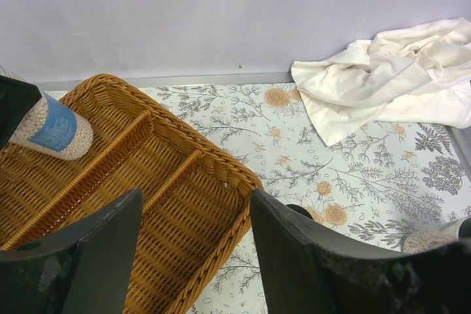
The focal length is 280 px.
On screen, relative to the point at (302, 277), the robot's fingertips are higher.
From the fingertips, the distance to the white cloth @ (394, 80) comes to 13.9 inches.
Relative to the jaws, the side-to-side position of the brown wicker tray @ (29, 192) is 8.9 inches left.
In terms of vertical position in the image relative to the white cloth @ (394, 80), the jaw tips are further down.
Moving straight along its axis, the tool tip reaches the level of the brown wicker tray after 5.1 inches.
